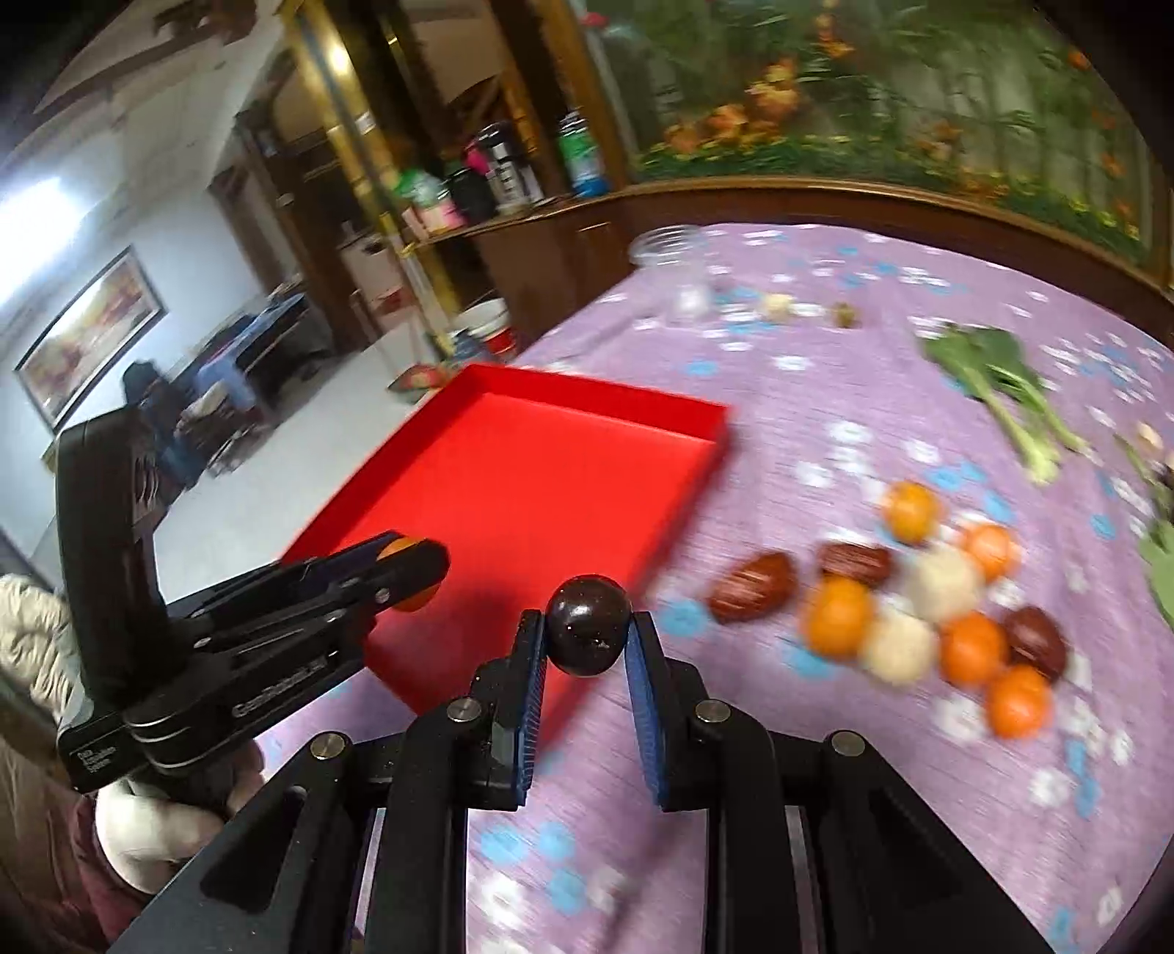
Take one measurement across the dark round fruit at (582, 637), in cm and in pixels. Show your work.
Real size ~ 2.8 cm
Edge pixels: (570, 675), (601, 577)
Apparent size = sqrt((601 - 570)**2 + (675 - 577)**2) = 103 px
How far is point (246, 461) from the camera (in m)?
2.63
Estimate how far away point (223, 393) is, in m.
2.50
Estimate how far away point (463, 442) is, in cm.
35.2
